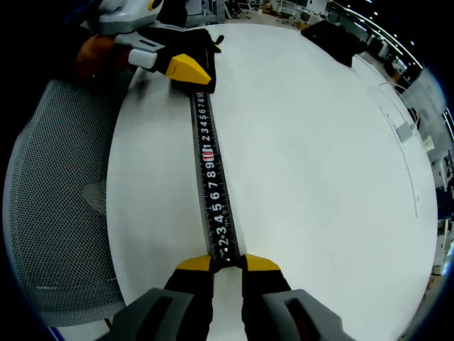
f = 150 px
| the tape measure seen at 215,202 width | 2.2 centimetres |
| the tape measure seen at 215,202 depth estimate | 11.9 centimetres |
